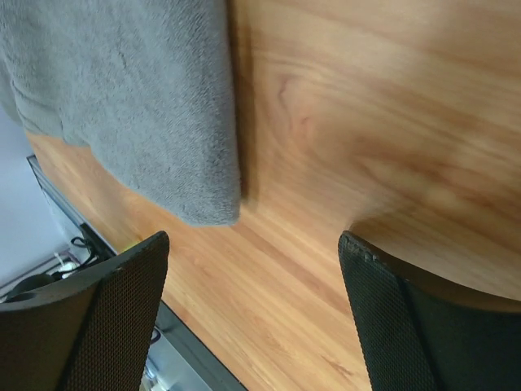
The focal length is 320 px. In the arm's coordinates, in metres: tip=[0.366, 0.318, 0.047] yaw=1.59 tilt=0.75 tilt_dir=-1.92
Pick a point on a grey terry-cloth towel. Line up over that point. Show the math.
Grey terry-cloth towel: pixel (125, 79)
Where the gripper would land: (291, 208)
Gap right in the picture ≈ -0.114 m
Gap up in the picture ≈ 0.050 m
Picture right, in the arm's axes = (cos(yaw), sin(yaw)) = (cos(1.59), sin(1.59)) = (-0.019, 1.000)
Picture up, in the arm's axes = (-sin(yaw), cos(yaw)) = (-1.000, -0.019)
Move = gap right × picture right + gap up × picture up = -0.114 × (-0.019, 1.000) + 0.050 × (-1.000, -0.019) = (-0.048, -0.115) m
Target = tip + move = (0.366, 0.318) + (-0.048, -0.115) = (0.318, 0.203) m
Length of the move = √((-0.048)² + (-0.115)²) = 0.125 m
Lined up already (within 0.02 m)? 0.125 ≥ 0.02, so no
